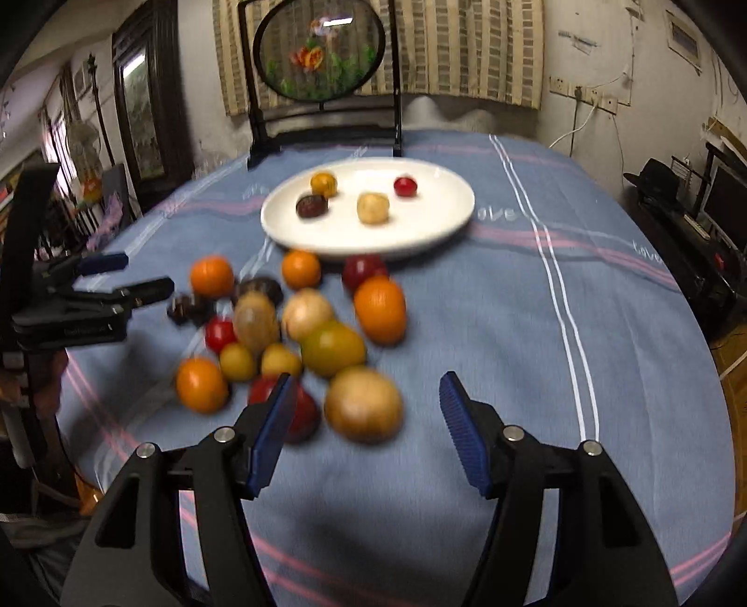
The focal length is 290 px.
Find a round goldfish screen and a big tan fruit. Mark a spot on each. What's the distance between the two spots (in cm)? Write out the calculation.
Round goldfish screen: at (322, 61), depth ~ 44.6 cm
Big tan fruit: at (364, 404), depth ~ 14.2 cm
Gap across the image ~ 58.3 cm
Depth gap = 44.6 - 14.2 = 30.4 cm
Distance = sqrt(gap across the image**2 + depth gap**2) = sqrt(58.3**2 + 30.4**2) = 65.7 cm
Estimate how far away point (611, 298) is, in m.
0.211
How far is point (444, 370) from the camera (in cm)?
18.5
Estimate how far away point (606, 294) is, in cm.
21.5
